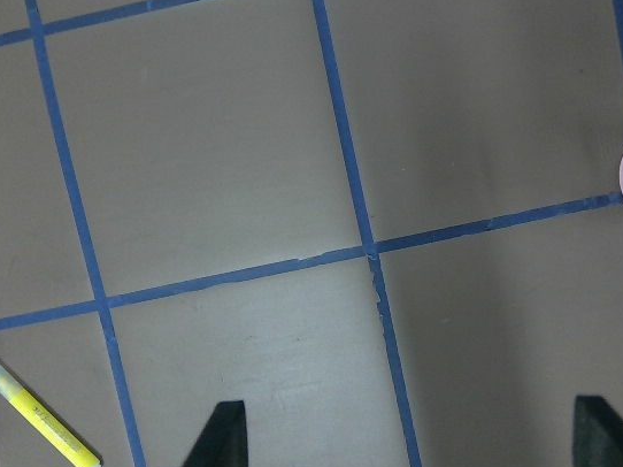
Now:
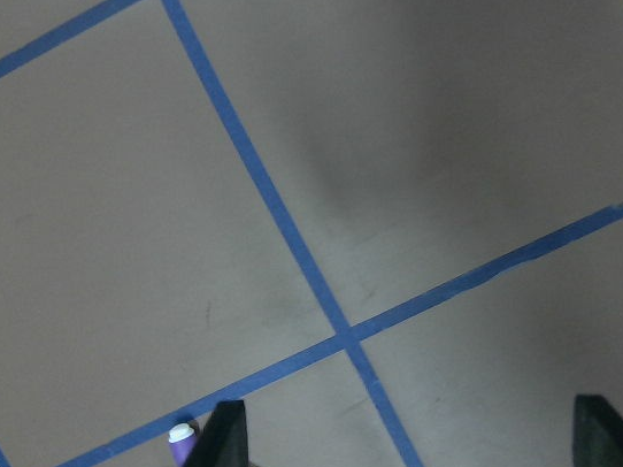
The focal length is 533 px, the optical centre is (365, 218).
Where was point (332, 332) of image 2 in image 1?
[92, 298]
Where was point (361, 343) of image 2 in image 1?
[110, 310]
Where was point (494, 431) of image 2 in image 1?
[185, 392]
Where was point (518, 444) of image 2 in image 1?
[199, 405]
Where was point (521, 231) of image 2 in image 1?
[233, 262]
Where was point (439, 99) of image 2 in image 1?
[200, 161]
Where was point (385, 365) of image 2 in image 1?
[123, 328]
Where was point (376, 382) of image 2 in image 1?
[114, 339]
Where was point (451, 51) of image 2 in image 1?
[215, 132]
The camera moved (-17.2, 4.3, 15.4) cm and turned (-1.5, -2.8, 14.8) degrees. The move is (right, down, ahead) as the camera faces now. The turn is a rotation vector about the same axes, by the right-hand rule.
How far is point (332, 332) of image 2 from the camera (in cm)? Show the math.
Same point in image 1: (92, 298)
Lens distortion: small
With the camera's turn undone = (92, 298) rotated by (1.5, 2.8, -14.8) degrees = (152, 344)
Parallax in x = 152 - 332 = -180 px
Pixels from centre = 152 - 365 = -213 px
Depth = (focal length · move right - pixels from centre · move ahead) / parallax = (533 · (-17.2) - (-213) · 15.4) / (-180) = (-9167.6 - (-3280.2)) / (-180) = -5887.4 / (-180) = 32.7 cm
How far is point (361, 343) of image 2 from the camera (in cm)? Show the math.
Same point in image 1: (110, 310)
Lens distortion: small
With the camera's turn undone = (110, 310) rotated by (1.5, 2.8, -14.8) degrees = (171, 351)
Parallax in x = 171 - 361 = -190 px
Pixels from centre = 171 - 365 = -194 px
Depth = (focal length · move right - pixels from centre · move ahead) / parallax = (533 · (-17.2) - (-194) · 15.4) / (-190) = (-9167.6 - (-2987.6)) / (-190) = -6180 / (-190) = 32.5 cm
